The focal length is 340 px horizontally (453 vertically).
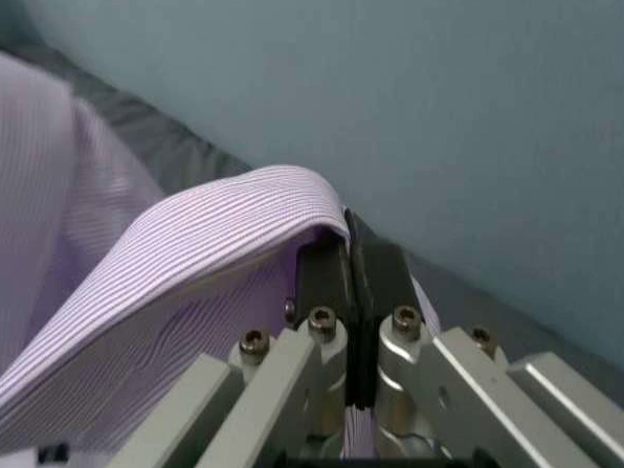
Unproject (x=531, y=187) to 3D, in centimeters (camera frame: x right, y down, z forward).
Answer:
(28.1, -4.4, 43.3)

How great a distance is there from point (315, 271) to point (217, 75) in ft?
2.071

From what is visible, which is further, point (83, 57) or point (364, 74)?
point (83, 57)

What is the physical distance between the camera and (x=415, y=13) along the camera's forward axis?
16.67 inches

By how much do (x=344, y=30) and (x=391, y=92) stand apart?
0.093 metres

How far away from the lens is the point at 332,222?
0.122 meters

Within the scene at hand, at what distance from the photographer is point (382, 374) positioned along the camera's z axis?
0.302 ft

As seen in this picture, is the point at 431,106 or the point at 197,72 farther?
the point at 197,72

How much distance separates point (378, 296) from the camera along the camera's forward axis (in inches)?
3.93

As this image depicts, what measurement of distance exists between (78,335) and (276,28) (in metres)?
0.515

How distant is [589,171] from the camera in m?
0.390

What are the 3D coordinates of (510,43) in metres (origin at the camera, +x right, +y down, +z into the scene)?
(0.223, -0.161, 0.382)

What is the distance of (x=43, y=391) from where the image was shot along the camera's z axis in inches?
4.14

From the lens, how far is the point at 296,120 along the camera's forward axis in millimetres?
602

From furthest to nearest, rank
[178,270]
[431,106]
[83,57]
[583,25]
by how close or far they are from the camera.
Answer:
[83,57] → [431,106] → [583,25] → [178,270]

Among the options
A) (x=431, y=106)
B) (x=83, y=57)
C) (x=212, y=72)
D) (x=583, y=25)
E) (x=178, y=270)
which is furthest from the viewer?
(x=83, y=57)

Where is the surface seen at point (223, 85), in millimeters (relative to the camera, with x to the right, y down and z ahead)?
(-174, -219, 666)

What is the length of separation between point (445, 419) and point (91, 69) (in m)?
1.131

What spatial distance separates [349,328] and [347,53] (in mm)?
458

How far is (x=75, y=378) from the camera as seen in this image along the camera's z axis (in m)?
0.110

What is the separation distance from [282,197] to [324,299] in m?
0.037

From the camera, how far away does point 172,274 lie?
0.352 ft

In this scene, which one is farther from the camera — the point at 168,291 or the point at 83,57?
the point at 83,57
